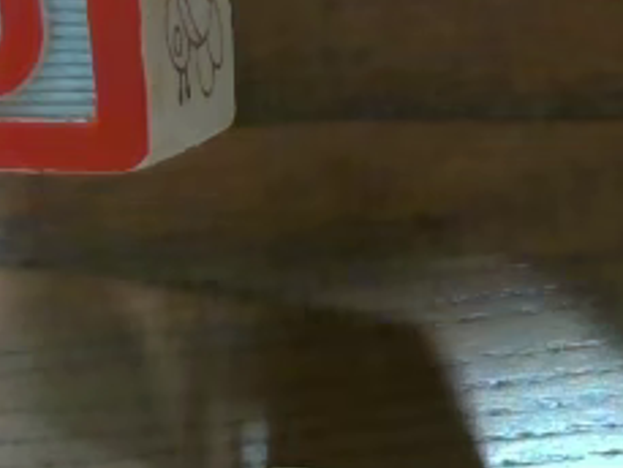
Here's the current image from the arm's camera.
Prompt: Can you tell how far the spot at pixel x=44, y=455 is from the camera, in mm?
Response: The spot at pixel x=44, y=455 sits about 117 mm away.

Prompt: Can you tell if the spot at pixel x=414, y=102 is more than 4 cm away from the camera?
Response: yes

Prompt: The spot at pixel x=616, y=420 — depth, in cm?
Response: Estimated at 10.6 cm.

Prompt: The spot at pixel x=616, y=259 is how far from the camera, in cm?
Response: It's about 10.1 cm away.

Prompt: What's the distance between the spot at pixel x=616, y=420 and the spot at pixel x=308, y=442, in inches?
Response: I'd say 1.5 in.

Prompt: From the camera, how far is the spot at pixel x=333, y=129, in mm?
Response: Roughly 103 mm from the viewpoint.

